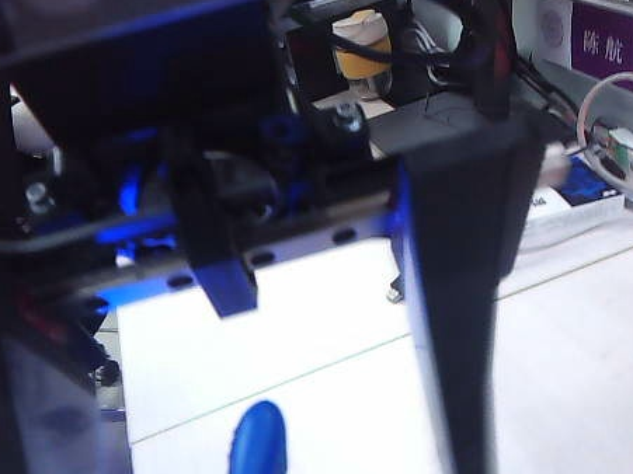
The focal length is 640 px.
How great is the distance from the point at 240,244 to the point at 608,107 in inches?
27.39

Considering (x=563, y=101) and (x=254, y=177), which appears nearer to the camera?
(x=254, y=177)

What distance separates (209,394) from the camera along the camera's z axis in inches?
21.43

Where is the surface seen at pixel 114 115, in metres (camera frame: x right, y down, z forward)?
(-0.045, -0.027, 0.145)

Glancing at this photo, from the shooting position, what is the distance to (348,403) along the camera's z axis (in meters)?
0.502

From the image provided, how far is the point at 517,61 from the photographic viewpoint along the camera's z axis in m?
0.846

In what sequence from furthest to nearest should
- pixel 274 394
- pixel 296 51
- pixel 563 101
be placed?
pixel 296 51 > pixel 563 101 > pixel 274 394

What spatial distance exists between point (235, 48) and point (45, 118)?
0.044m

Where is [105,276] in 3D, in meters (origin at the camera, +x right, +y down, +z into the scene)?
(-0.045, 0.009, 0.136)

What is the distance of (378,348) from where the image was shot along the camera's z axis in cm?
54.6

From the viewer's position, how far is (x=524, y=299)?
0.562 metres

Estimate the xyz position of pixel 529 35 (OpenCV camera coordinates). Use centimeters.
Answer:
(27.3, -25.7, 82.6)

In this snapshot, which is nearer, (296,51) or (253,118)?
(253,118)

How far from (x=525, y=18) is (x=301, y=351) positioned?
0.535 metres

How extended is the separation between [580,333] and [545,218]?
0.147 metres

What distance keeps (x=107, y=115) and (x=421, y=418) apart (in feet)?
1.272

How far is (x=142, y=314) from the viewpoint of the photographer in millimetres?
666

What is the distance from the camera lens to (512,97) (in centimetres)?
86.2

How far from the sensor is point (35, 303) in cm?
13.1

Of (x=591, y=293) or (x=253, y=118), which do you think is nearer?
(x=253, y=118)

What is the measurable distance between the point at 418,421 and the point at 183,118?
1.239 feet

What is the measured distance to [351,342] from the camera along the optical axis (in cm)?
56.1

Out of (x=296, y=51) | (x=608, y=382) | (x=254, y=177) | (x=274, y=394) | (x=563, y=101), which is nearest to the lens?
(x=254, y=177)
